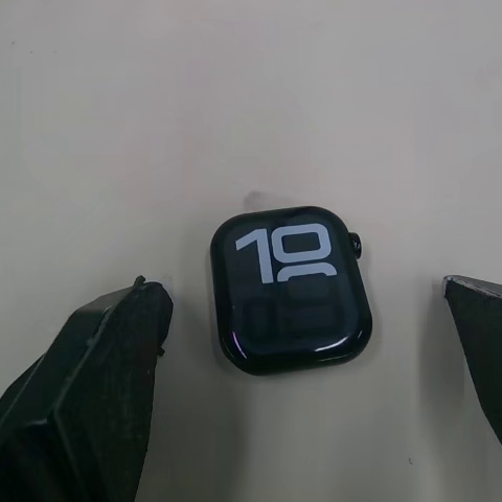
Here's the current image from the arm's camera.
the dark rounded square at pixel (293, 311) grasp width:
34 mm
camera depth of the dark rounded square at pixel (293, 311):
94 mm
